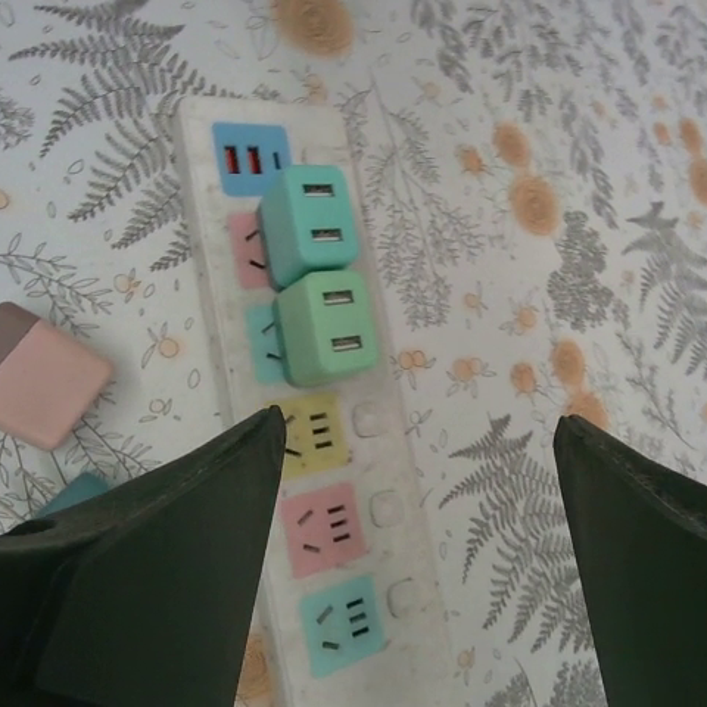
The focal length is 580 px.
<question>How far is the teal plug at [307, 220] from my fingertips? Measure in mm.</question>
<answer>107 mm</answer>
<question>How far across, left or right, is the white plastic power strip from the jaws? Measure in mm.</question>
<answer>left: 6 mm</answer>
<question>How far is the white plastic power strip from me, looking through this camera? Measure in mm.</question>
<answer>261 mm</answer>
